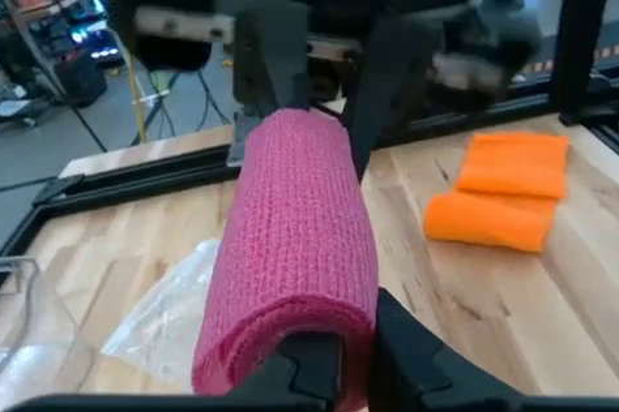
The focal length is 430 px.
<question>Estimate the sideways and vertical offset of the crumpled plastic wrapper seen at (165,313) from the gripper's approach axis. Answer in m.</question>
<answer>0.15 left; 0.16 down</answer>
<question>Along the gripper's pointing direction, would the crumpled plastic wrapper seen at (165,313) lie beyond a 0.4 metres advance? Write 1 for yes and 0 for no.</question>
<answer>0</answer>
